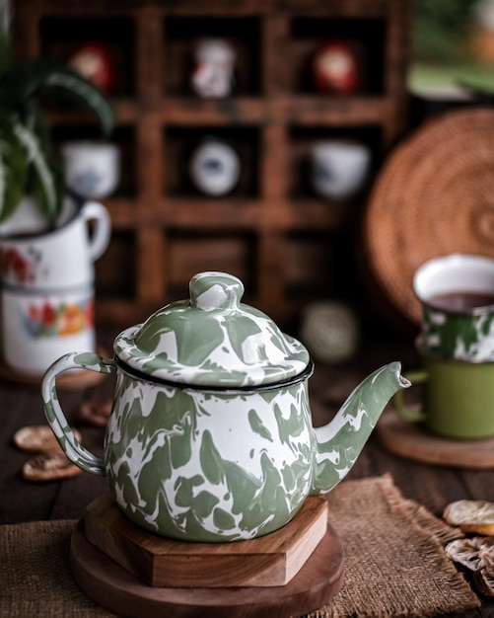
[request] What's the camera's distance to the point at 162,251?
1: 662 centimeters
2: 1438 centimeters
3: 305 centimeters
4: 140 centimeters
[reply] 4
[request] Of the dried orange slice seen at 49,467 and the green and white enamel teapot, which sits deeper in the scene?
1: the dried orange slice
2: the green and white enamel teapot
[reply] 1
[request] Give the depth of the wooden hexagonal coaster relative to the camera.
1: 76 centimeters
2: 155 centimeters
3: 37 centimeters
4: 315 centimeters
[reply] 1
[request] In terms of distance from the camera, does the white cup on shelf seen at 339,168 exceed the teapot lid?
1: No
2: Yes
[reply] 2
